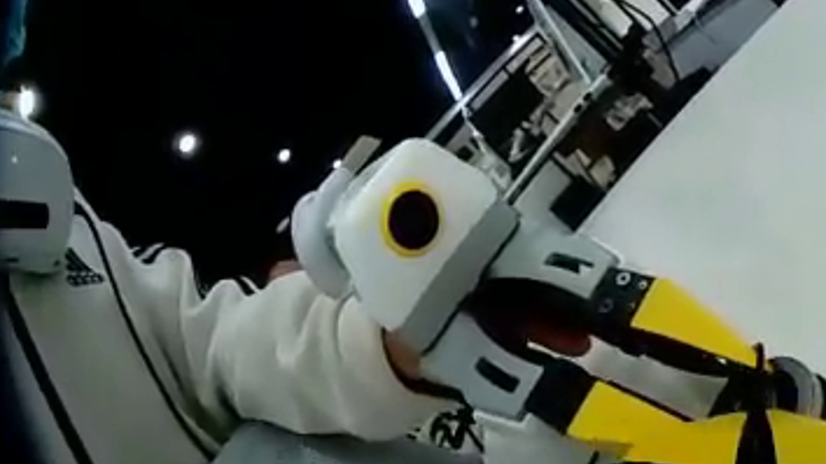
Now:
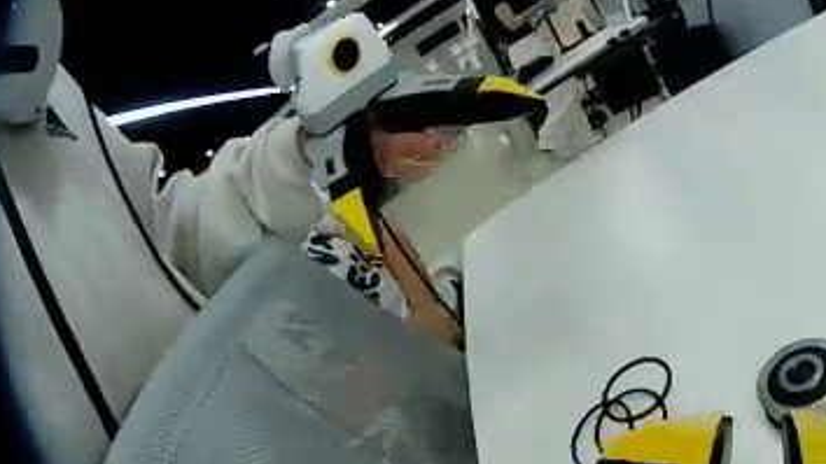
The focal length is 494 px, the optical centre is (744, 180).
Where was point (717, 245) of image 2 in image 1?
[695, 278]
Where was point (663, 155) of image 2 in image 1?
[648, 203]
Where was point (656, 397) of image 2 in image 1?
out of view
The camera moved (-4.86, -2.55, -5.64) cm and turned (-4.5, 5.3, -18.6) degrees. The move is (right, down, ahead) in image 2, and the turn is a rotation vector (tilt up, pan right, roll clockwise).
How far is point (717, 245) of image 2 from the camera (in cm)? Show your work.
In image 1: (695, 278)
Lens distortion: small
Without the rotation = (695, 278) rotated by (4.5, -5.3, 18.6) degrees = (627, 212)
Parallax in x = 627 - 717 = -90 px
Pixels from centre = 627 - 744 = -117 px
Depth = (focal length * move right - pixels from centre * move ahead) / parallax = (494 * (-4.86) - (-117) * (-5.64)) / (-90) = (-2400.84 - 659.88) / (-90) = -3060.72 / (-90) = 34.0 cm
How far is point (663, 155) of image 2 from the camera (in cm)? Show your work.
In image 1: (648, 203)
Lens distortion: small
Without the rotation = (648, 203) rotated by (4.5, -5.3, 18.6) degrees = (604, 125)
Parallax in x = 604 - 663 = -59 px
Pixels from centre = 604 - 744 = -140 px
Depth = (focal length * move right - pixels from centre * move ahead) / parallax = (494 * (-4.86) - (-140) * (-5.64)) / (-59) = (-2400.84 - 789.6) / (-59) = -3190.44 / (-59) = 54.1 cm
